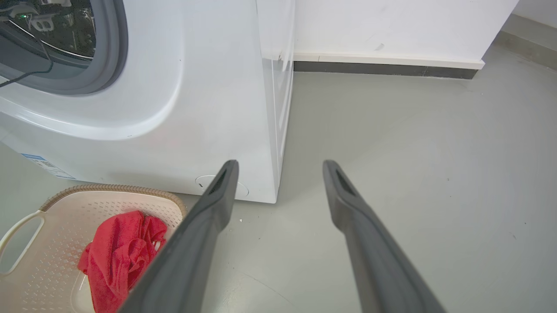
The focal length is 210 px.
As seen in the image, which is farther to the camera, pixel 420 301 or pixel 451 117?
pixel 451 117

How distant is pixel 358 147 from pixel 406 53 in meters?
0.42

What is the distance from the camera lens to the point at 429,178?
0.55 metres

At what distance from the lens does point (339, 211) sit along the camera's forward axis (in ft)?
0.29

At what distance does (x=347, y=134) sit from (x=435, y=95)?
378 mm

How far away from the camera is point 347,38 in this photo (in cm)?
74.0

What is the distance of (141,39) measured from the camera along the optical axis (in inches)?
8.96

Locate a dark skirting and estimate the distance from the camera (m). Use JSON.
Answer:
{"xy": [382, 70], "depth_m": 0.805}

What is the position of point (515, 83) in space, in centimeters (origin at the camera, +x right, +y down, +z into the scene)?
(90.0, -26.7, 75.7)

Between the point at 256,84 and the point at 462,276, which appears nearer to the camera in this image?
the point at 256,84

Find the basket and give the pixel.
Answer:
(108, 187)

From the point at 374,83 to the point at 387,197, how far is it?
0.47 metres

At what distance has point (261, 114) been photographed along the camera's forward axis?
0.27 metres

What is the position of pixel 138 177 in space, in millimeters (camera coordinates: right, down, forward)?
(-313, 51, 475)

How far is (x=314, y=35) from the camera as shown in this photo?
0.75m

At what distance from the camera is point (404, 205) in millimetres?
513

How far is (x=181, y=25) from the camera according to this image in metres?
0.19

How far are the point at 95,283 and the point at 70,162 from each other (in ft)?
0.90

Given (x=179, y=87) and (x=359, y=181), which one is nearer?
(x=179, y=87)
